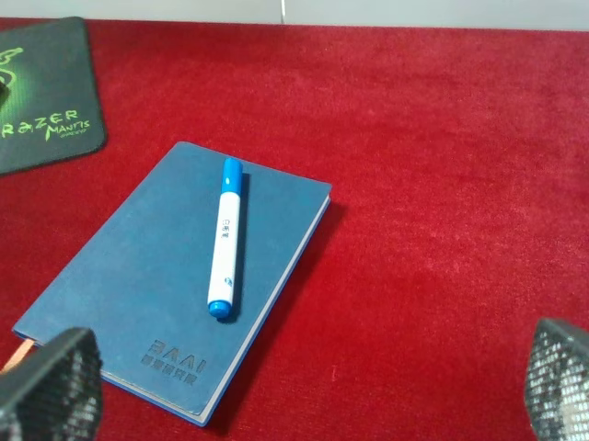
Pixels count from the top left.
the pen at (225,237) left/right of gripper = Left.
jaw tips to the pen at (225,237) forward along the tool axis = 27.6 centimetres.
